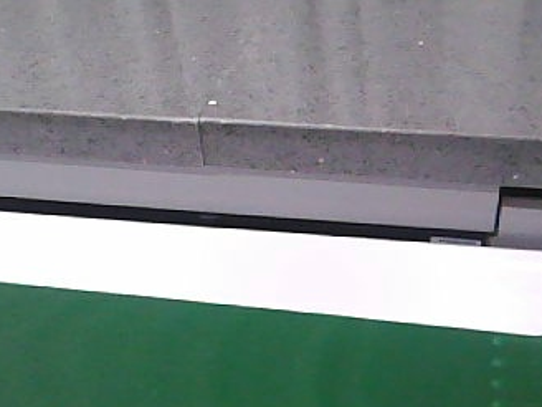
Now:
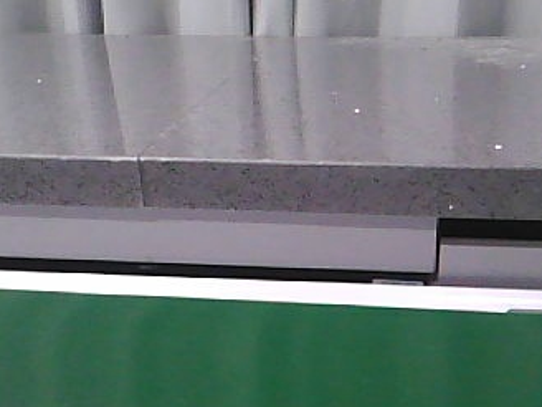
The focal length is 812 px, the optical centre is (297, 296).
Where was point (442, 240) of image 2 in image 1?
[504, 202]
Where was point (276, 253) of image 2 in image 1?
[335, 209]
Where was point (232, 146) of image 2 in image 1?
[292, 101]
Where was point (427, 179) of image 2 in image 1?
[492, 150]
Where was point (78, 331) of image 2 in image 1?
[153, 348]
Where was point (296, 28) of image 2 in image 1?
out of view
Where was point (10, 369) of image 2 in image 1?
[95, 396]
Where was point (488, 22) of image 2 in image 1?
out of view
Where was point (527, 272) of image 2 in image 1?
out of view
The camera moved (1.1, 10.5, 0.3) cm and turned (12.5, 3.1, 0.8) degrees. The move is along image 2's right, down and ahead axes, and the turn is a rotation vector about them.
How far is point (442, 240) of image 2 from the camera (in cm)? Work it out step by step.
Same point in image 1: (504, 202)
Lens distortion: small
Without the rotation = (504, 202) rotated by (-12.5, -3.1, -0.8) degrees = (457, 377)
Disparity in y = 377 - 240 = 137 px
Pixels from centre = 377 - 296 = 81 px
Depth = (focal length * move down - pixels from centre * move ahead) / disparity = (812 * 10.5 - 81 * 0.3) / 137 = (8526 - 24.3) / 137 = 8501.7 / 137 = 62.1 cm
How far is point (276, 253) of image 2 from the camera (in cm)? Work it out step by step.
Same point in image 1: (335, 209)
Lens distortion: small
Without the rotation = (335, 209) rotated by (-12.5, -3.1, -0.8) degrees = (291, 387)
Disparity in y = 387 - 253 = 134 px
Pixels from centre = 387 - 296 = 91 px
Depth = (focal length * move down - pixels from centre * move ahead) / disparity = (812 * 10.5 - 91 * 0.3) / 134 = (8526 - 27.3) / 134 = 8498.7 / 134 = 63.4 cm
